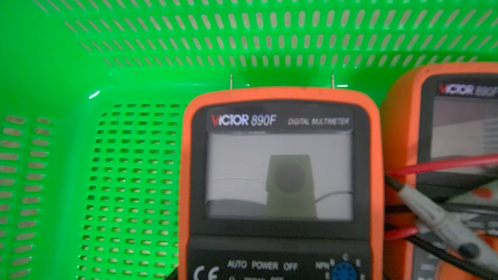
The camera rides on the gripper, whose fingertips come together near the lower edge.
The up/down move of the end effector in its own frame that lines it up with the orange multimeter at (254, 191) is 52 mm up.
Pointing the fingers straight at the green basket at (109, 61) calls for a shift of 116 mm left and 88 mm up.
To line the gripper up with the orange multimeter at (254, 191), it needs to move 8 mm left.
